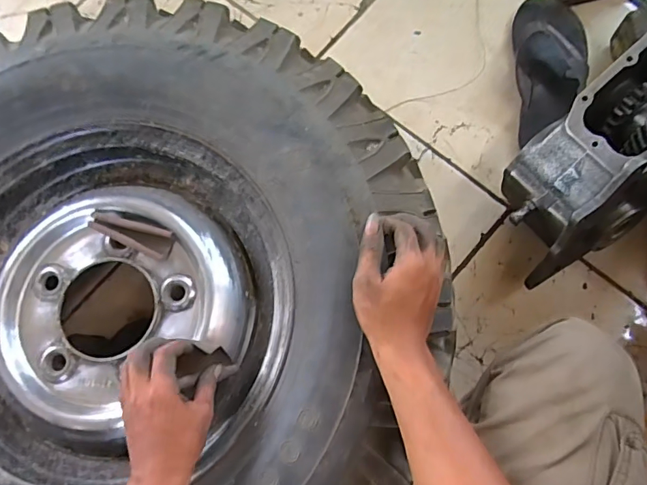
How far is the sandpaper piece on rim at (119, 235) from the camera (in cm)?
55.1
